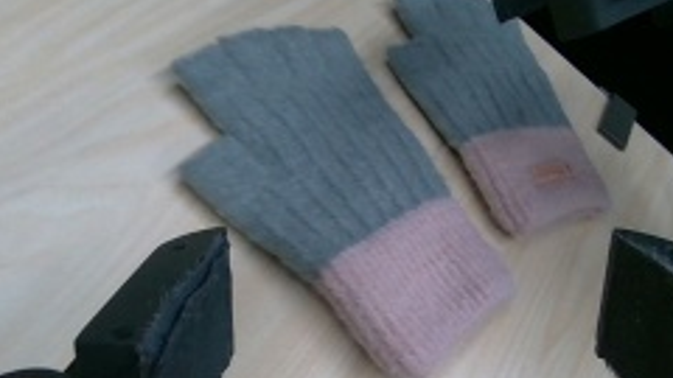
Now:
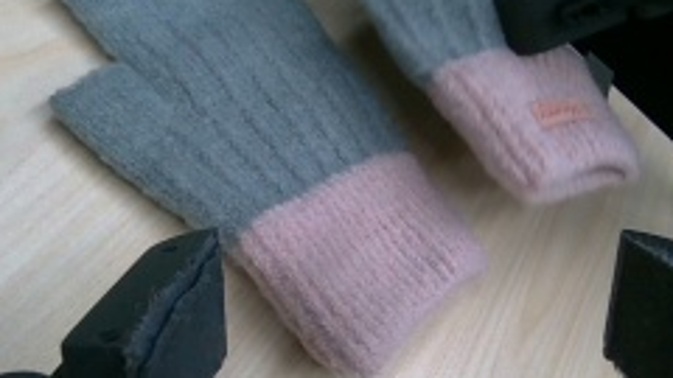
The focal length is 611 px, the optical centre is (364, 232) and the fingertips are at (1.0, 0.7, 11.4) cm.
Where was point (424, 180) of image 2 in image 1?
[464, 222]
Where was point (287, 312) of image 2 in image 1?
[358, 330]
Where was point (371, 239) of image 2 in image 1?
[421, 272]
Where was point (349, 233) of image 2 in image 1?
[404, 268]
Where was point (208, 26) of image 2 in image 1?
[291, 100]
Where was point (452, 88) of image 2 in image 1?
[471, 159]
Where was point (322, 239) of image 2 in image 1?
[383, 273]
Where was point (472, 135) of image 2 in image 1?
[485, 193]
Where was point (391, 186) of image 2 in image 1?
[437, 228]
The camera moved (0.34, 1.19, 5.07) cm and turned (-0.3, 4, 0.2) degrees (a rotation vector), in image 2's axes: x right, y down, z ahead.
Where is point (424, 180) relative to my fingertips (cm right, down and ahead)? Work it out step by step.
Match in image 1: (464, 222)
Lens distortion: small
With the camera's turn undone = (464, 222) rotated by (0.3, -4, -0.2) degrees = (421, 219)
Parallax in y = 219 - 180 = 39 px
Pixels from centre = 219 - 232 = -13 px
Depth = (focal length × move down - pixels from centre × move ahead) / parallax = (611 × 1.19 - (-13) × 5.07) / 39 = (727.09 - (-65.91)) / 39 = 793 / 39 = 20.3 cm
Right of the camera = (x - centre x) × depth / focal length = (424 - 364) × 20.3 / 611 = 2.0 cm
Down from the camera = (y - centre y) × depth / focal length = (180 - 232) × 20.3 / 611 = -1.7 cm
From the fingertips = (right, down, depth) - fingertips = (2.0, -1.7, 20.3) - (1.0, 0.7, 11.4) = (1.0, -2.4, 8.9) cm
If I closed now, would that point be between the fingertips? no
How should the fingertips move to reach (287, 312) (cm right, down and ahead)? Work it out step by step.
Match in image 1: (358, 330)
Lens distortion: small
With the camera's turn undone = (358, 330) rotated by (0.3, -4, -0.2) degrees = (316, 327)
Parallax in x = 316 - 287 = 29 px
Pixels from centre = 316 - 364 = -48 px
Depth = (focal length × move right - pixels from centre × move ahead) / parallax = (611 × 0.34 - (-48) × 5.07) / 29 = (207.74 - (-243.36)) / 29 = 451.1 / 29 = 15.6 cm
Right of the camera = (x - centre x) × depth / focal length = (287 - 364) × 15.6 / 611 = -2.0 cm
Down from the camera = (y - centre y) × depth / focal length = (312 - 232) × 15.6 / 611 = 2.0 cm
From the fingertips = (right, down, depth) - fingertips = (-2.0, 2.0, 15.6) - (1.0, 0.7, 11.4) = (-3.0, 1.3, 4.2) cm
If I closed now, would that point be between the fingertips? no
